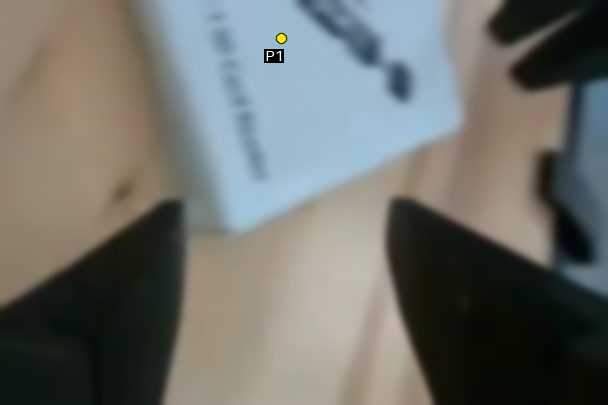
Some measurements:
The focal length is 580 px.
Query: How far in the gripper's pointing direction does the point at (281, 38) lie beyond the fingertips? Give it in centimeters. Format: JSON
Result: {"result_cm": 5.6}
